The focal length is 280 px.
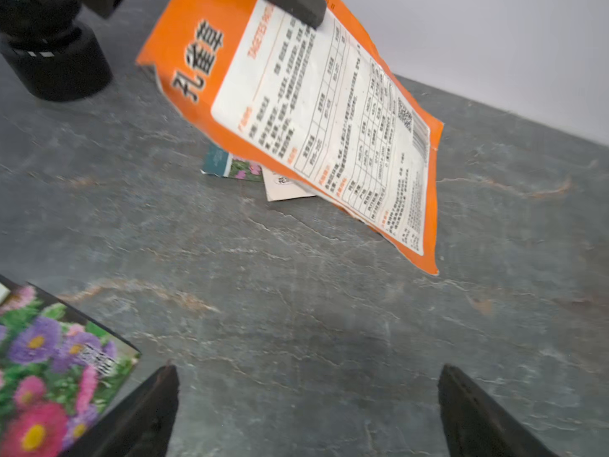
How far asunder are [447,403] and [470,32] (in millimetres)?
431

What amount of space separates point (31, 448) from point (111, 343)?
6.0 centimetres

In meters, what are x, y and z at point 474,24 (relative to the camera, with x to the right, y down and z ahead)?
(0.216, -0.241, 0.353)

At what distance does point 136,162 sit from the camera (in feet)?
0.95

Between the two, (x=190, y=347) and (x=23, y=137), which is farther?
(x=23, y=137)

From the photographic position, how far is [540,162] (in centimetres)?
34.8

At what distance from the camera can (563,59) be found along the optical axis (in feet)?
1.13

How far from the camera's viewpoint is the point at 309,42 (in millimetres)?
125

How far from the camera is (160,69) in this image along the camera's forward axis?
0.09 meters

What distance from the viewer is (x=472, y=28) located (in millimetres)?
357

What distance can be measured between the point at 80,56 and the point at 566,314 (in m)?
0.54

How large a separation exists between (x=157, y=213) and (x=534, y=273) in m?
0.35

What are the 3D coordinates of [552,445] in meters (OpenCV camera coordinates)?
(0.165, 0.135, 0.190)

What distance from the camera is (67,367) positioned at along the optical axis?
189mm

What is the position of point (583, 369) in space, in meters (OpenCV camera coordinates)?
(0.215, 0.101, 0.218)

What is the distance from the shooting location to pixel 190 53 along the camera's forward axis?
0.10 m

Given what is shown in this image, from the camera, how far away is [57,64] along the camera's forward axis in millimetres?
300

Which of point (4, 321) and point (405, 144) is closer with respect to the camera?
point (405, 144)

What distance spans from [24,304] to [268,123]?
0.764 ft

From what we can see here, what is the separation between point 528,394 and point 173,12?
29.4cm

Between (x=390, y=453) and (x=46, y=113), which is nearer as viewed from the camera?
(x=390, y=453)

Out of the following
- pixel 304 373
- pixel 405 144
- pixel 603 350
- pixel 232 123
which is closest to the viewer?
pixel 232 123

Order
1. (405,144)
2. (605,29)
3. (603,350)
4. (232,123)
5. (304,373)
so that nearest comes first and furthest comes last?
1. (232,123)
2. (405,144)
3. (304,373)
4. (603,350)
5. (605,29)
